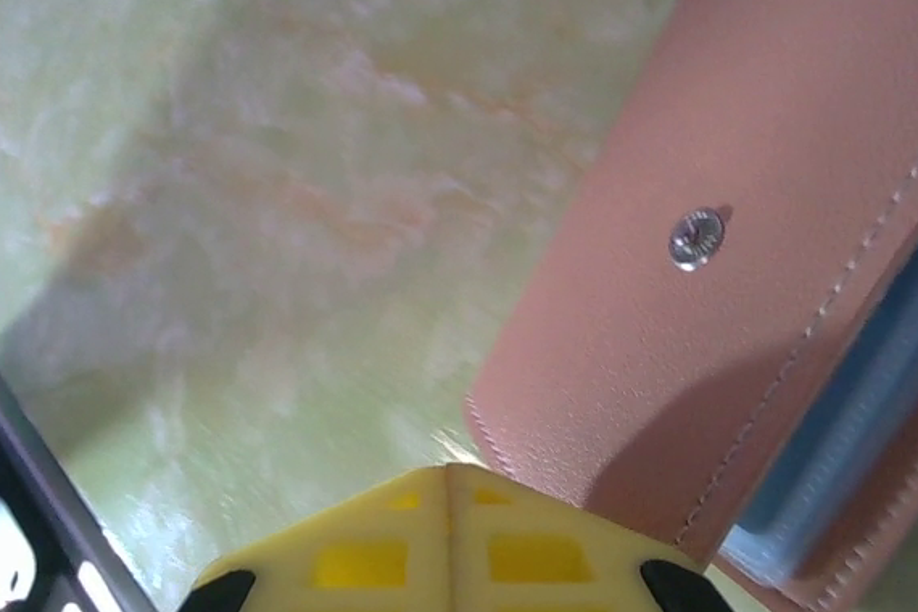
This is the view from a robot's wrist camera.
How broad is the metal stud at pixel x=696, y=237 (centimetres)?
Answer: 1.1 cm
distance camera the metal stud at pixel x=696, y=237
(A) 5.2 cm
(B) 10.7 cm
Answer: (B)
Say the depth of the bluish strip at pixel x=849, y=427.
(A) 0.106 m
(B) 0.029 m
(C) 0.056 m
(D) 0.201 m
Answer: (A)
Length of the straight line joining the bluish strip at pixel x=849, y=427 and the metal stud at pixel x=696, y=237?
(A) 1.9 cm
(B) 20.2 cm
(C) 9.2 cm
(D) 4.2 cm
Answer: (D)
